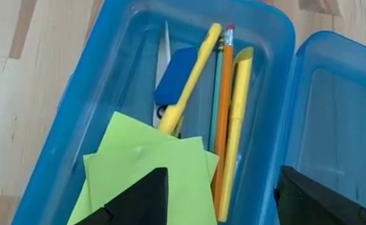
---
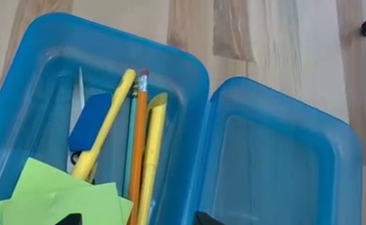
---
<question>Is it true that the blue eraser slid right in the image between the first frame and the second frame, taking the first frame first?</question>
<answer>No</answer>
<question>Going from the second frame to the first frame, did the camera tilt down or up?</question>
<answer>Down</answer>
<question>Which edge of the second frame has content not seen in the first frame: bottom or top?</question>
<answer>Top</answer>
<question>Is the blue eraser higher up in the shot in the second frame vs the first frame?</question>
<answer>No</answer>
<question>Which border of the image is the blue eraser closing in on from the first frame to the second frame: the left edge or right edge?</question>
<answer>Left edge</answer>
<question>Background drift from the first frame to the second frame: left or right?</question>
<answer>Left</answer>
